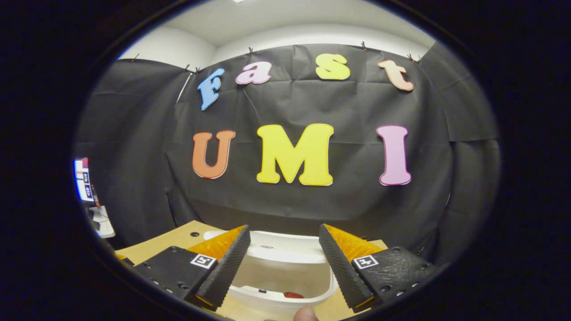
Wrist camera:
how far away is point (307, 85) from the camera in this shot 61.9 centimetres.
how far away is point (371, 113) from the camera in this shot 53.6 centimetres.
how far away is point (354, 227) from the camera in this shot 55.1 centimetres.
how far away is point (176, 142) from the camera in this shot 76.0 centimetres.
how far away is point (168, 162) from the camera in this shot 76.4 centimetres.
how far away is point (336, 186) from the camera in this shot 58.1 centimetres.
